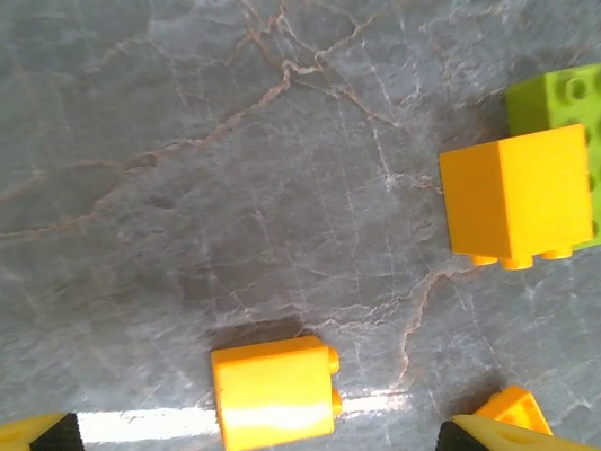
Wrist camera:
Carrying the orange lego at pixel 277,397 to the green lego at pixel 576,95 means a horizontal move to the right in the frame.
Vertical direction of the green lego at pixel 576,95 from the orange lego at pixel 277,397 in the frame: up
